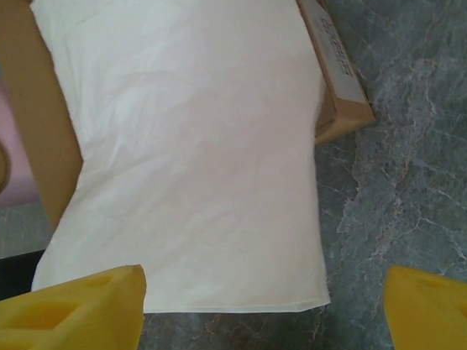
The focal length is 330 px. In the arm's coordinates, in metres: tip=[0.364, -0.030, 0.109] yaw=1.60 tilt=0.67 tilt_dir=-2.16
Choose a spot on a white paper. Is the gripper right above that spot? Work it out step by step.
White paper: at (189, 72)
Spot straight below the gripper: (290, 264)
Offset right in the image ~ -0.089 m
Offset up in the image ~ 0.076 m
Image right, in the arm's axes = (cos(yaw), sin(yaw)) = (cos(1.60), sin(1.60)) = (-0.029, 1.000)
Image up, in the arm's axes = (-sin(yaw), cos(yaw)) = (-1.000, -0.029)
Move = offset right * image right + offset up * image up = -0.089 * (-0.029, 1.000) + 0.076 * (-1.000, -0.029) = (-0.073, -0.091) m
New position = tip + move = (0.364, -0.030) + (-0.073, -0.091) = (0.291, -0.121) m
Length of the move = sqrt((-0.073)**2 + (-0.091)**2) = 0.117 m
Lined up (within 0.02 m)? 0.117 >= 0.02, so no
